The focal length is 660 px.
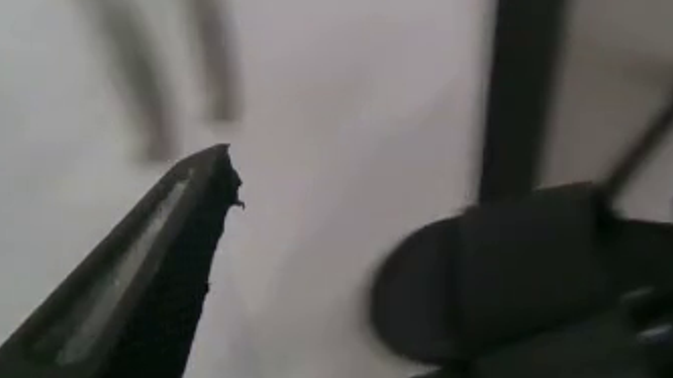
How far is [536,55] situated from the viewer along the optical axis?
1.489 feet

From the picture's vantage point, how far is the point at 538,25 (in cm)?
44.1

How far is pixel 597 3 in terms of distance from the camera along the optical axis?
0.529 metres

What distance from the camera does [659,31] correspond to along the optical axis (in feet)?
2.478

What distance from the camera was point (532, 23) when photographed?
0.441 m

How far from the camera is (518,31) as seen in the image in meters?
0.446

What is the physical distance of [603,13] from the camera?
0.551m

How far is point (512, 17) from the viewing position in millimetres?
439
